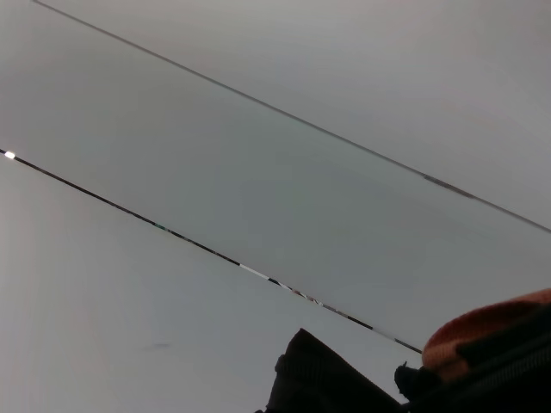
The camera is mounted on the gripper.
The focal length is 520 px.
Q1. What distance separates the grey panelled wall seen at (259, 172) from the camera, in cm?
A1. Close to 67.3 cm.

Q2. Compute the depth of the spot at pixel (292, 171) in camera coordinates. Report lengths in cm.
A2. About 65.5 cm.

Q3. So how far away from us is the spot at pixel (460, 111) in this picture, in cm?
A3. It's about 52.8 cm away.

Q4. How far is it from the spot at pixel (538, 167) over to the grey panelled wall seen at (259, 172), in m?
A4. I'd say 0.321 m.

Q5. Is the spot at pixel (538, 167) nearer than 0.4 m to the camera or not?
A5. no

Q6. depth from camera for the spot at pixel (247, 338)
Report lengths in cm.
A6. Roughly 82.6 cm.

